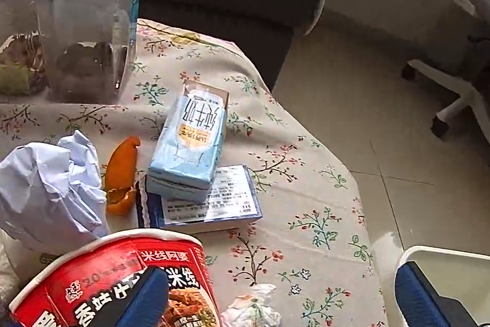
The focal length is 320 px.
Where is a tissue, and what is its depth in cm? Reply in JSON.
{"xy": [45, 197], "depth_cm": 13.3}
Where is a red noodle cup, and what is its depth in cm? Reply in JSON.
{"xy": [68, 293], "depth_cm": 13.8}
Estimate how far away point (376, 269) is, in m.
0.307
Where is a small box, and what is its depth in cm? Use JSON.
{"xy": [232, 204], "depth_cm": 27.0}
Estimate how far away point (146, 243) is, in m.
0.186
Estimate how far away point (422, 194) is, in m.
0.820
